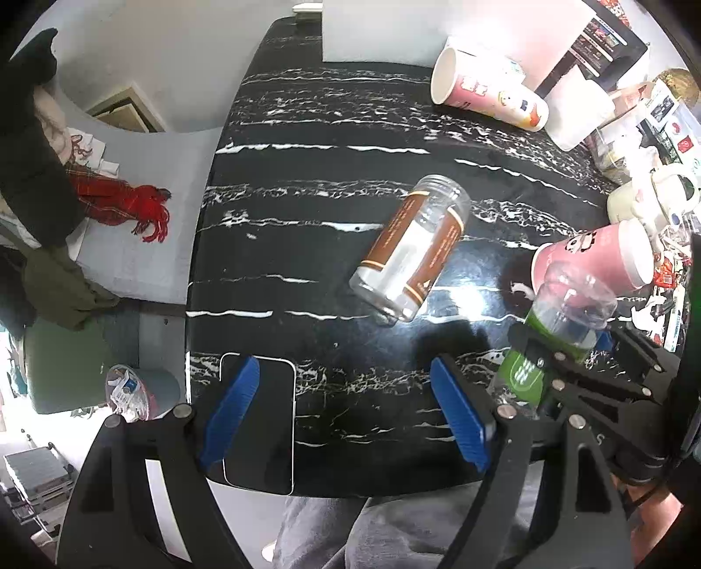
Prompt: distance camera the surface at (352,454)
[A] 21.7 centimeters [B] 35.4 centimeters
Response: A

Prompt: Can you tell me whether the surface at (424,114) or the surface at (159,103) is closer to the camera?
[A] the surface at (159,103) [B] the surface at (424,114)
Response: B

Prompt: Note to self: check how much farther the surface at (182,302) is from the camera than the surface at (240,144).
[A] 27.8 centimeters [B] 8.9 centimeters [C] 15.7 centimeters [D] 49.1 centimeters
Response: A

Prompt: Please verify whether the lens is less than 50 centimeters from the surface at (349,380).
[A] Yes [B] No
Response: A

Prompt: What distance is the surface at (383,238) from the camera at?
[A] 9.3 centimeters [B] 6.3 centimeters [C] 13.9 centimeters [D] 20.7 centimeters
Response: D

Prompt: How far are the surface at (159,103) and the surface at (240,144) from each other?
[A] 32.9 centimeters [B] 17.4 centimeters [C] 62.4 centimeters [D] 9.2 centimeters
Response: C

